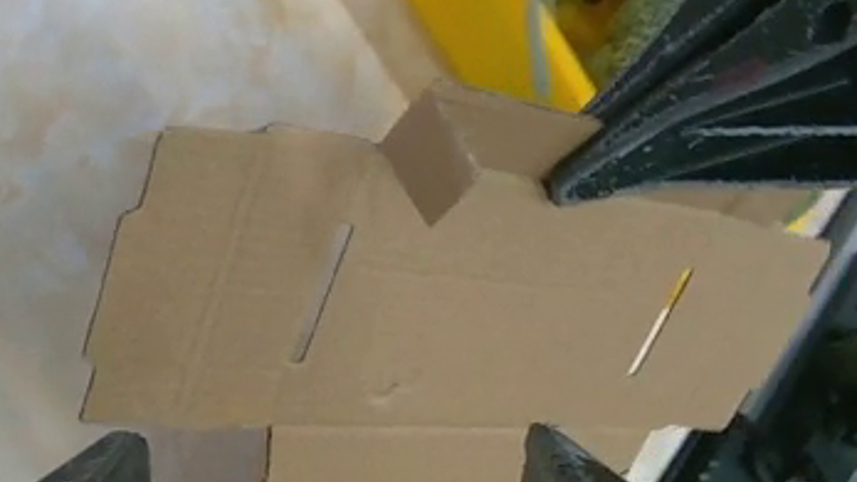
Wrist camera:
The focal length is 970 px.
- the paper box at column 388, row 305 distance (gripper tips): 9cm.
